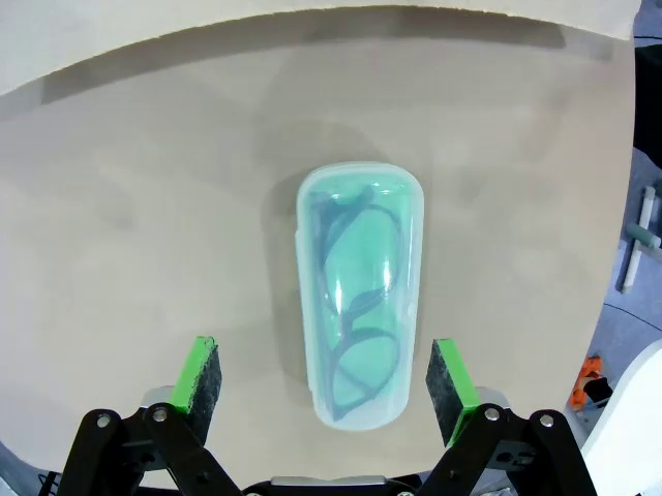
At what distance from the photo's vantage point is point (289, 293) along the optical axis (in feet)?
0.698

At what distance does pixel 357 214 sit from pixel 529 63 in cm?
13.1

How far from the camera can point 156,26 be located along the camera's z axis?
11.7 centimetres

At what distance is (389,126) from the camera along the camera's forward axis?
0.180 metres

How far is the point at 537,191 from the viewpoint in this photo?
0.658 ft

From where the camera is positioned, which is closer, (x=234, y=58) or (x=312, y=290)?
(x=234, y=58)

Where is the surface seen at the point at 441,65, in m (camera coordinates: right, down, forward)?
(0.056, -0.097, 0.169)

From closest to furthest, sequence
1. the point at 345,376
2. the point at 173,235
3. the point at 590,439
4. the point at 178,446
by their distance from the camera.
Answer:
1. the point at 178,446
2. the point at 173,235
3. the point at 345,376
4. the point at 590,439

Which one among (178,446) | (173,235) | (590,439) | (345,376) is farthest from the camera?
(590,439)

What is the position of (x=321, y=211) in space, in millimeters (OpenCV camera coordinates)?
(-5, -21, 178)

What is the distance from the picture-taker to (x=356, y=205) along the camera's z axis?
0.178 m

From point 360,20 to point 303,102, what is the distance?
5.1cm

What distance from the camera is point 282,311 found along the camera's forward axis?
0.713 feet

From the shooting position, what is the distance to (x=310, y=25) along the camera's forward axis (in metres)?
0.156

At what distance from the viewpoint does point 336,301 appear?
196mm

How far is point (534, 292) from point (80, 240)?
0.962 feet

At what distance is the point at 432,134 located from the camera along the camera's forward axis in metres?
0.183

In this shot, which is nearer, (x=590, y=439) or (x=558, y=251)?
(x=558, y=251)

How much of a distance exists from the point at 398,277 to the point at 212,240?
0.335ft

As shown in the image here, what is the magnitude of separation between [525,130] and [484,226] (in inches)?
2.44

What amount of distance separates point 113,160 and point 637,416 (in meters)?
0.640

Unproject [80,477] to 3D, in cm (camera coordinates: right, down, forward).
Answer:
(-5.9, 5.2, 6.2)

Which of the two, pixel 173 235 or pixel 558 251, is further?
pixel 558 251
